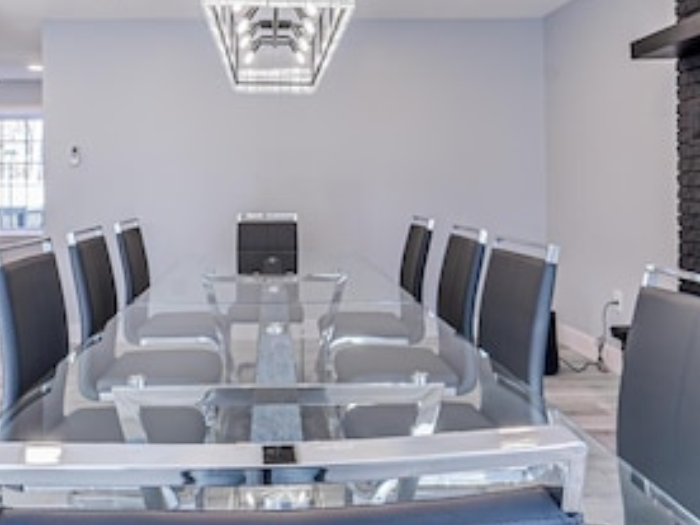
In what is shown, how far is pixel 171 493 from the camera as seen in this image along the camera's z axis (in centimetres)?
156

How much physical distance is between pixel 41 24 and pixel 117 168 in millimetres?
1178

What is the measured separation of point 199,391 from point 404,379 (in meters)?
0.68

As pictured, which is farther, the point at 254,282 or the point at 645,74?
the point at 645,74

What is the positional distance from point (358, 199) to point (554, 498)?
15.6ft

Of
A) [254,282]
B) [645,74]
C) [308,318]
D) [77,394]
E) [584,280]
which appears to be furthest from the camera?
[584,280]

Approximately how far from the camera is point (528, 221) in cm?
543

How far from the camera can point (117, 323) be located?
2.50 meters

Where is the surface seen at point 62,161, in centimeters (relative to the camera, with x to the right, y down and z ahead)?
(-203, -72, 494)

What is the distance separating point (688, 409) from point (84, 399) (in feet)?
4.68

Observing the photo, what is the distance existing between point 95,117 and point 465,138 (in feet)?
8.66

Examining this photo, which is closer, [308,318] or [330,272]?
[308,318]

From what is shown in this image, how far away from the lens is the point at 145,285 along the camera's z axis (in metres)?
3.49

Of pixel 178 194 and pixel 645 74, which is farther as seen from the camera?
pixel 178 194

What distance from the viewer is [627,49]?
4104 mm

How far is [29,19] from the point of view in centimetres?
478

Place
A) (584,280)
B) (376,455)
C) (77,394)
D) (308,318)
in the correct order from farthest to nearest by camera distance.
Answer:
1. (584,280)
2. (308,318)
3. (77,394)
4. (376,455)

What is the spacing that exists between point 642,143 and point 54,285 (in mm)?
3088

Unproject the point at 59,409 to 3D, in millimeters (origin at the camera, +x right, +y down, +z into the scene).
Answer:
(-748, 371, 1858)

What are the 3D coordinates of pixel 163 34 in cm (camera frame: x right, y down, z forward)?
(-132, -162, 494)

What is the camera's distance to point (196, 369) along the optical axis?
93.5 inches

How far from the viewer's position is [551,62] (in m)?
5.18

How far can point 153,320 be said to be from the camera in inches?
114
